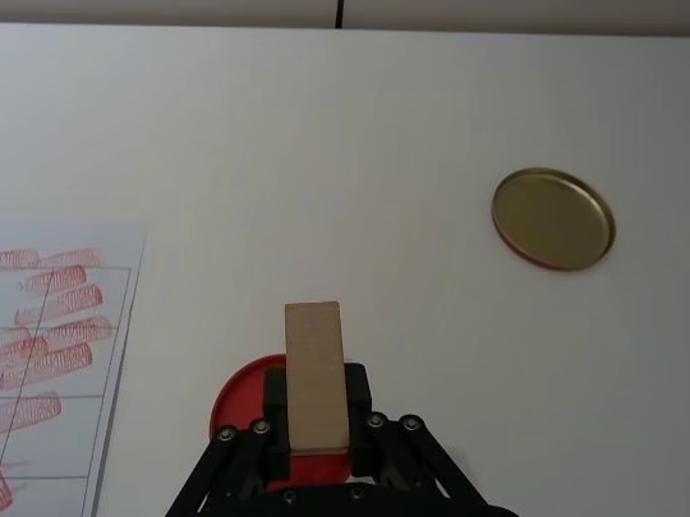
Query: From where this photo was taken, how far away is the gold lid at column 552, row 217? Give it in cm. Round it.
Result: About 28 centimeters from the camera.
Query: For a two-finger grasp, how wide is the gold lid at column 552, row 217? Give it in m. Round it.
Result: roughly 0.07 meters
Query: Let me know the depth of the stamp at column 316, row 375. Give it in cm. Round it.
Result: I'd estimate 15 centimeters.
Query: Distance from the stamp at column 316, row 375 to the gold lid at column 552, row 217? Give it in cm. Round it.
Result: roughly 19 centimeters
